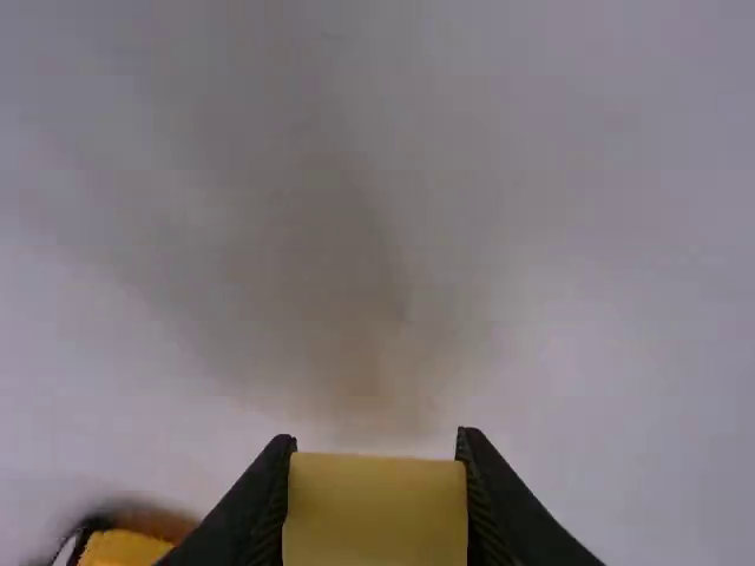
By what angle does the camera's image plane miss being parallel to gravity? 53 deg
